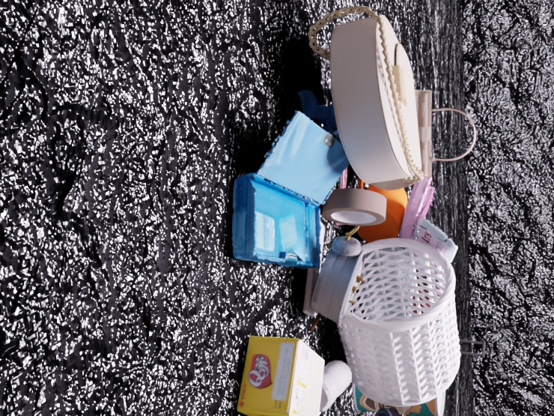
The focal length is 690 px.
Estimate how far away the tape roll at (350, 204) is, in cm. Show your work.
Edges: (323, 204), (386, 211)
True size parallel to the image plane ~ 9.2 cm
Size in the image = sqrt((386 - 323)**2 + (211 - 204)**2) = 63 px
Distance from the camera = focal length * true size / size in the image = 690 * 9.2 / 63 = 100.8 cm
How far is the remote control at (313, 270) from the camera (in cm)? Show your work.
Edges: (320, 220), (310, 317)
True size parallel to the image plane ~ 13.5 cm
Size in the image = sqrt((320 - 310)**2 + (317 - 220)**2) = 98 px
Distance from the camera = focal length * true size / size in the image = 690 * 13.5 / 98 = 95.1 cm
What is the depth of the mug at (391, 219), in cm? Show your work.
Edges: (382, 189), (369, 242)
True size parallel to the image plane ~ 9.7 cm
Size in the image = sqrt((382 - 369)**2 + (242 - 189)**2) = 55 px
Distance from the camera = focal length * true size / size in the image = 690 * 9.7 / 55 = 121.7 cm
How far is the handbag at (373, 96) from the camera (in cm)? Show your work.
Edges: (344, 7), (403, 187)
True size parallel to the image plane ~ 25.1 cm
Size in the image = sqrt((403 - 344)**2 + (187 - 7)**2) = 189 px
Distance from the camera = focal length * true size / size in the image = 690 * 25.1 / 189 = 91.6 cm
